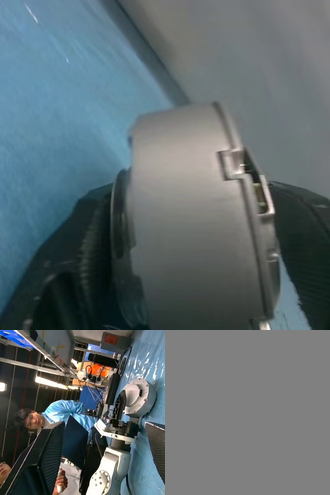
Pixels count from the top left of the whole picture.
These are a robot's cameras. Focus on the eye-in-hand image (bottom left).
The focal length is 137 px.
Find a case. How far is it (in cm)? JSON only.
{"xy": [137, 397], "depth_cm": 28.8}
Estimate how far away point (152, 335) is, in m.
0.411
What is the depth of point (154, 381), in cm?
31.8
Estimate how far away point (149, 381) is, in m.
0.351
